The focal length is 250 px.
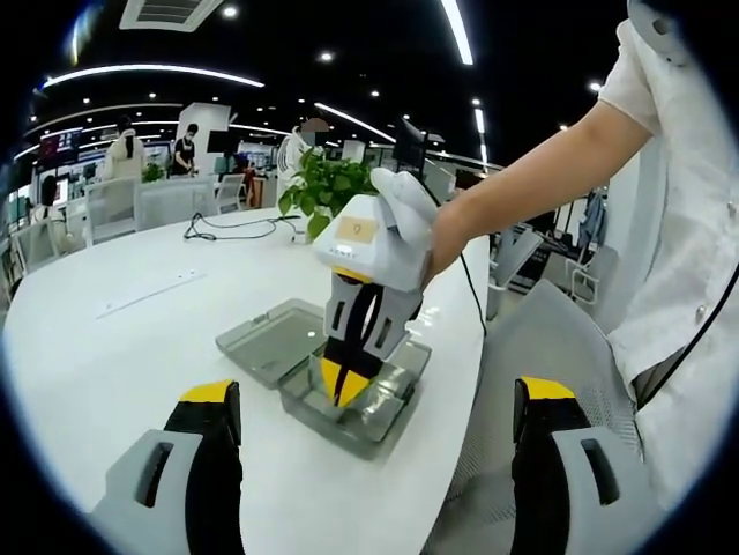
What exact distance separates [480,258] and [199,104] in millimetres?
5818

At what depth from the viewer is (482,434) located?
226mm

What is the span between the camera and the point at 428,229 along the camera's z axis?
0.14m

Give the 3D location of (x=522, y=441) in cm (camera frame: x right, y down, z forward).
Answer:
(5.7, 6.3, 6.4)

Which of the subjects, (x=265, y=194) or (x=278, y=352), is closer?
(x=278, y=352)

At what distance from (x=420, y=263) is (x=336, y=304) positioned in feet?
0.29

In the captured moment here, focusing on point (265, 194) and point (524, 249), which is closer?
point (524, 249)

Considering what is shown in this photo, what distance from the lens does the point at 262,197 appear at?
4322 millimetres

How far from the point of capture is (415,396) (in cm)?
27.8

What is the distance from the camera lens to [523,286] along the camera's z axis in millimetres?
2727

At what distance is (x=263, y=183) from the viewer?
4259 mm

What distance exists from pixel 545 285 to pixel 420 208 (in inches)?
13.36

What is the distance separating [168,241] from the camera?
592 mm

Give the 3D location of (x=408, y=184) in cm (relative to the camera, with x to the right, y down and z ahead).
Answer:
(1.9, -5.2, 13.1)

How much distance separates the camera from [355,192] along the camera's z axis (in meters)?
0.69

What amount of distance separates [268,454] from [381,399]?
0.482 ft

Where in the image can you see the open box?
(367, 434)

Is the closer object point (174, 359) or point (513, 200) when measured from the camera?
point (513, 200)
